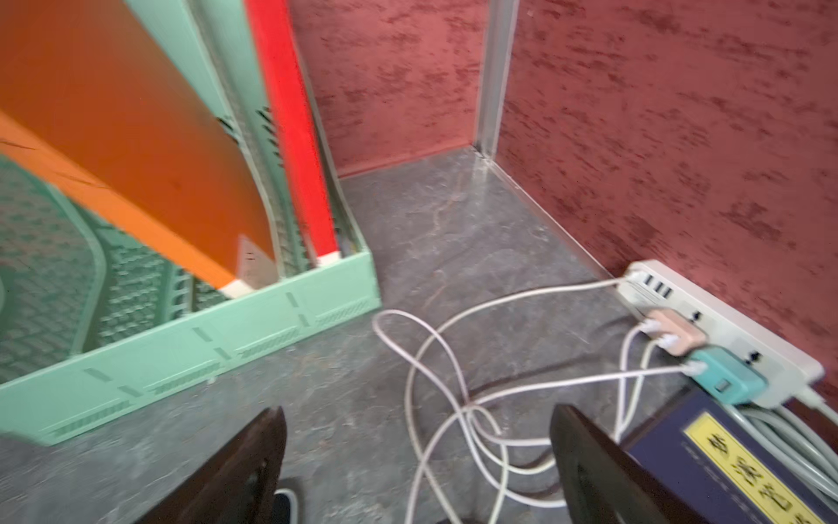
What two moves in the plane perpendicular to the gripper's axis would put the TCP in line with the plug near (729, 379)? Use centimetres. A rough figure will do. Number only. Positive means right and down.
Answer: +27, +11
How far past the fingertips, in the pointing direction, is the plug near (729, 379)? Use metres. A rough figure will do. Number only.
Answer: 0.12
